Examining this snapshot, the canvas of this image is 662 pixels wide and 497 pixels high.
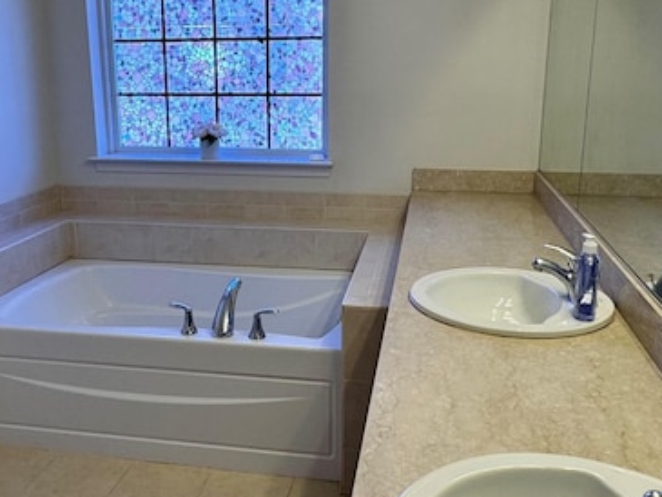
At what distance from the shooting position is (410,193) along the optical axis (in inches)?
124

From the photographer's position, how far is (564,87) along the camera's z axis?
100 inches

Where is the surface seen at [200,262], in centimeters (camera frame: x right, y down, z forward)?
(-66, 7, 320)

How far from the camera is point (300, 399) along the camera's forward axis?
7.27 feet

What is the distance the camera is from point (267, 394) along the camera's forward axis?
2.22 metres

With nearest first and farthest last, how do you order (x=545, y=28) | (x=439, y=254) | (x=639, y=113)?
(x=639, y=113) < (x=439, y=254) < (x=545, y=28)

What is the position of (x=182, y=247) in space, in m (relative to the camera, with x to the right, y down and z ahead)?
(-0.75, -0.01, 3.19)

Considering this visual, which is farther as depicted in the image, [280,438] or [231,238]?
[231,238]

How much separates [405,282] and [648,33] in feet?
2.89

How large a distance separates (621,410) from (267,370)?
130 cm

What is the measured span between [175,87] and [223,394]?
181 cm

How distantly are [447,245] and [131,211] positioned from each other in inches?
74.6

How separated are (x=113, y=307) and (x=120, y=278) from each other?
0.50 feet

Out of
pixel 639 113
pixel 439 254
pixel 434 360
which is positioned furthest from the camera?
pixel 439 254

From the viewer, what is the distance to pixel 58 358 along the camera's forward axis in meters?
2.32

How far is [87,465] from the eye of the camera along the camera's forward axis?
7.62ft

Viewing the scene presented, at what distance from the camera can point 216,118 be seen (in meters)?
3.35

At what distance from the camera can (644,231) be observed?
1.54 metres

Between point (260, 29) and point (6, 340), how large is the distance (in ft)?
6.20

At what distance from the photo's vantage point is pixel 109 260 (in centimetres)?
325

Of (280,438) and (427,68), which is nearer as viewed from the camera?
(280,438)

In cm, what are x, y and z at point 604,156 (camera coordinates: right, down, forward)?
(81, -27, 194)

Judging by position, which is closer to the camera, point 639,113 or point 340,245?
point 639,113
